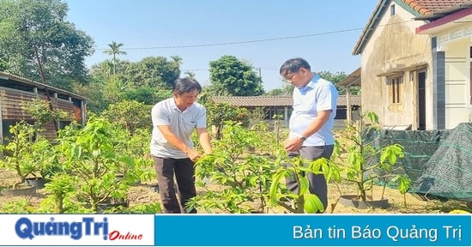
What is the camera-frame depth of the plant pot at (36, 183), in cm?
741.4
